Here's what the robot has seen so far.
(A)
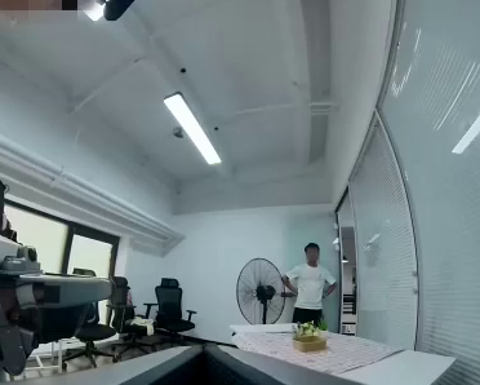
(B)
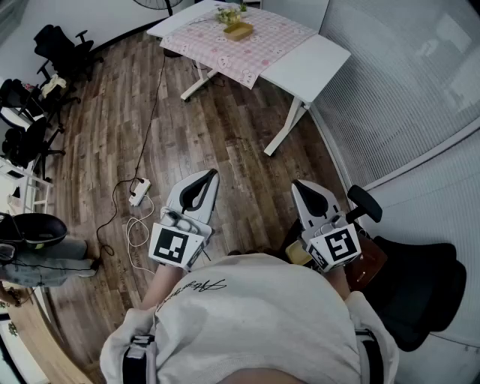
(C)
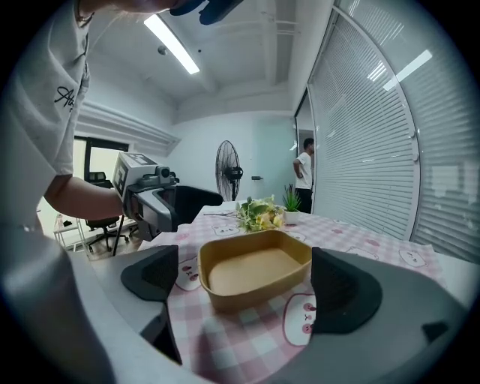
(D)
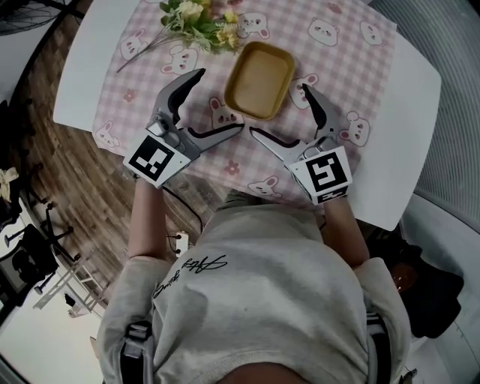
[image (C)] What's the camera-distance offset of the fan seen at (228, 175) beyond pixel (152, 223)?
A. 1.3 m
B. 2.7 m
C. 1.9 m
A
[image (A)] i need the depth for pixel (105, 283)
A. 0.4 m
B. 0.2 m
B
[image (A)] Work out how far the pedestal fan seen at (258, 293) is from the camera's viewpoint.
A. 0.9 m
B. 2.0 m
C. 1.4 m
B
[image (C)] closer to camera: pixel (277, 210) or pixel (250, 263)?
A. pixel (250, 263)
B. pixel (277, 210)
A
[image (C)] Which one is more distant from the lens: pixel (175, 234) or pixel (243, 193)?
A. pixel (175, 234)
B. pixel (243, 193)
B
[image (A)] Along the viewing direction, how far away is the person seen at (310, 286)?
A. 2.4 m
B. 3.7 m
A
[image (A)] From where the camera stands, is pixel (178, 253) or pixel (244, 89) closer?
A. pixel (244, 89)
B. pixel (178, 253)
A
